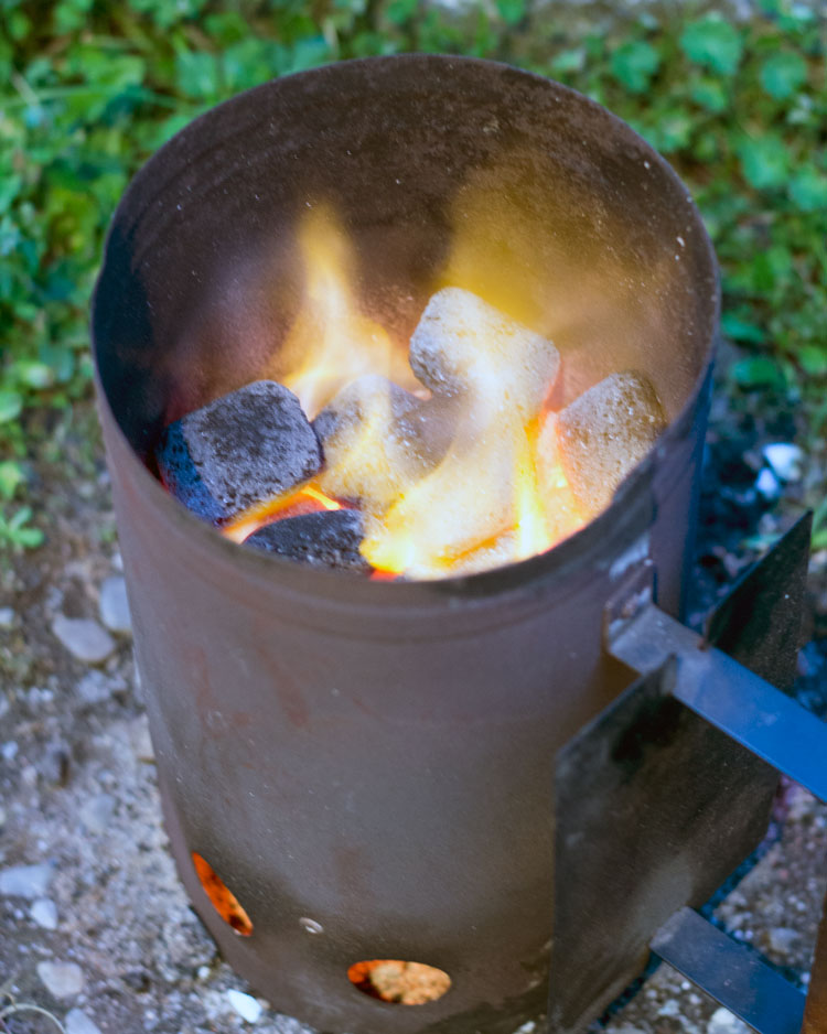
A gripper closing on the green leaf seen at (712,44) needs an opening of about 23 mm.
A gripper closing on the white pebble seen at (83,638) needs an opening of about 16 mm.
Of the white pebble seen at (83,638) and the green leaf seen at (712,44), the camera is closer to the white pebble.
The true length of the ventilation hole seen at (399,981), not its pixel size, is 35 mm.
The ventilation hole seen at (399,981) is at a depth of 637 mm.
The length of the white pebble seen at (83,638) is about 25 mm.
